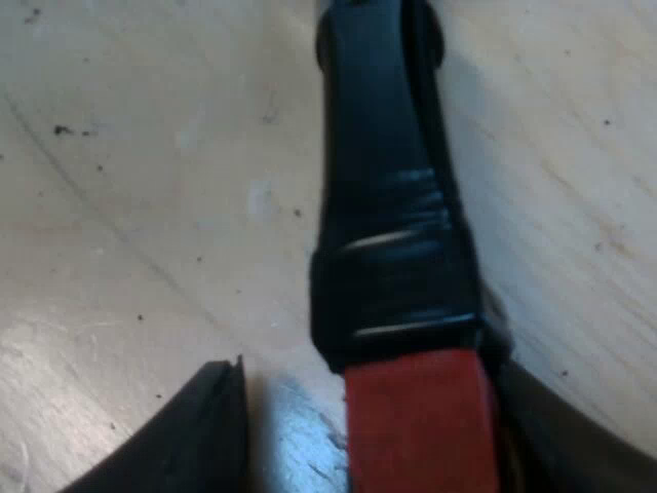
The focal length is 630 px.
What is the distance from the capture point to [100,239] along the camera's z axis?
0.145 m

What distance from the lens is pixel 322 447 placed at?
12.8 cm

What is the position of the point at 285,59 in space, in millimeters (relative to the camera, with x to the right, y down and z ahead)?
(-13, -50, 158)

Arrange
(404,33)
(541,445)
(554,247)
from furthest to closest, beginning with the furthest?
(554,247)
(404,33)
(541,445)

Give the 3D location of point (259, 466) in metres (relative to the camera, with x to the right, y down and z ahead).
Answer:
(-0.016, 0.042, 0.127)

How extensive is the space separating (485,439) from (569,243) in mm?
66

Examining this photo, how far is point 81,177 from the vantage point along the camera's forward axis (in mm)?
150

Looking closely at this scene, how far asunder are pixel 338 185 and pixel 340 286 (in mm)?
19

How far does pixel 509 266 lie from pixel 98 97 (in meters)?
0.107

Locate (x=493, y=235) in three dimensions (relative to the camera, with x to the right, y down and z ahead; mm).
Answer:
(35, -5, 141)

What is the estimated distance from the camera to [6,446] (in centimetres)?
13.1

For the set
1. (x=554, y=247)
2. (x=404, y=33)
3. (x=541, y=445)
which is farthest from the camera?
(x=554, y=247)

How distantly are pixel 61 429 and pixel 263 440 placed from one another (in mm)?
42

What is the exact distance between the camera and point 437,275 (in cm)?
9.7

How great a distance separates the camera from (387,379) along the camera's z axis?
9.4cm

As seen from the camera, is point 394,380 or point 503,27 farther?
point 503,27

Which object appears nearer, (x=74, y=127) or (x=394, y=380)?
(x=394, y=380)

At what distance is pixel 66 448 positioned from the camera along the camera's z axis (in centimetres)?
13.0

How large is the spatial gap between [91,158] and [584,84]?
120 mm

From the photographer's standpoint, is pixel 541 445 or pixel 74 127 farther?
pixel 74 127

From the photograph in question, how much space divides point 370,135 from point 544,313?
0.057m

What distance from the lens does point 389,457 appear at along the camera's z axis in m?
0.090

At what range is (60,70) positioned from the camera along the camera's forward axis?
0.160 metres
